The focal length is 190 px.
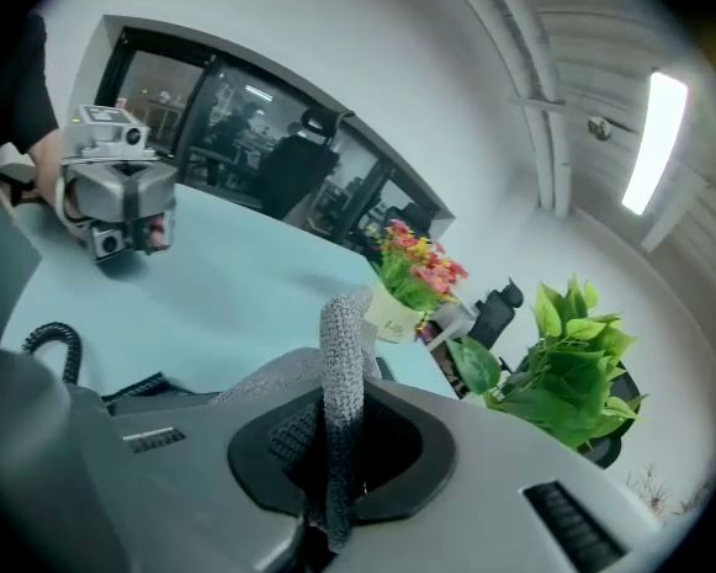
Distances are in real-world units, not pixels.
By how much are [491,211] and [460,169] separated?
1152 mm

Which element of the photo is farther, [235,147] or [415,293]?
[235,147]

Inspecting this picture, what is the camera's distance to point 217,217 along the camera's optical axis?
1.062 ft

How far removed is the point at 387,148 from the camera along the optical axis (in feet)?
5.152

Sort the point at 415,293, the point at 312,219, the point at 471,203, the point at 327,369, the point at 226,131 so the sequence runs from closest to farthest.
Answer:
1. the point at 327,369
2. the point at 415,293
3. the point at 226,131
4. the point at 312,219
5. the point at 471,203

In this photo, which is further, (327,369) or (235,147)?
(235,147)

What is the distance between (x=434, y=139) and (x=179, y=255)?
2362 mm

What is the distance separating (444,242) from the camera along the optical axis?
2.611m

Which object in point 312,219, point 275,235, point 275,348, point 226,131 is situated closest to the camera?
point 275,348

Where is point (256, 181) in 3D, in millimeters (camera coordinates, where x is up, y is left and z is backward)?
(607, 580, -906)

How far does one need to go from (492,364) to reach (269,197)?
1064 millimetres

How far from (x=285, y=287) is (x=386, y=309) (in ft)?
0.589

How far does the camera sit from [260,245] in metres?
0.348

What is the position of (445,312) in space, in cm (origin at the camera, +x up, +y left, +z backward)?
(-44.3, -149.3, -302.5)

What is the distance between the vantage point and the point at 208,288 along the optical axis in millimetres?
205

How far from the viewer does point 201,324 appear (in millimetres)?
167

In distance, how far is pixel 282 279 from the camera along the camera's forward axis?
0.316 meters

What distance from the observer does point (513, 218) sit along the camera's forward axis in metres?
2.440

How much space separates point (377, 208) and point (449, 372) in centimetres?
216.4

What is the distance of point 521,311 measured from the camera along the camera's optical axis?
2093 millimetres

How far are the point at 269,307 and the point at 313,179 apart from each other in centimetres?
74.2

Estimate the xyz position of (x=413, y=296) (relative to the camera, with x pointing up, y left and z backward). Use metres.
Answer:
(-0.017, -0.097, -0.320)

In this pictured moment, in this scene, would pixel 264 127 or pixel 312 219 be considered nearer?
pixel 264 127
